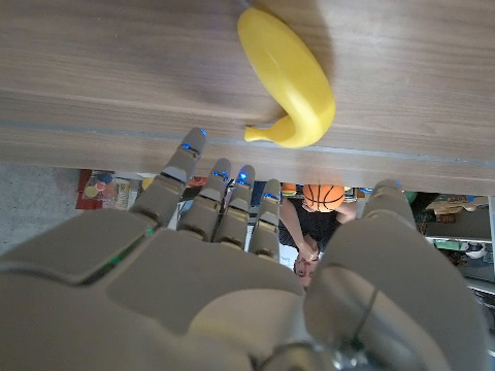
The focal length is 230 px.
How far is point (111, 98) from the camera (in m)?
0.229
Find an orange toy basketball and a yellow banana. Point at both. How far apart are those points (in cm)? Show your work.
Orange toy basketball: pixel (324, 196), depth ~ 60.9 cm
Yellow banana: pixel (283, 61), depth ~ 12.8 cm
Offset in the image plane ~ 15.4 cm
Depth offset = 60.9 - 12.8 = 48.1 cm
Total distance = sqrt(offset in the image plane**2 + depth offset**2) = sqrt(15.4**2 + 48.1**2) = 50.5 cm
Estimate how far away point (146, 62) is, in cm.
17.4
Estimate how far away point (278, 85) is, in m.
0.139
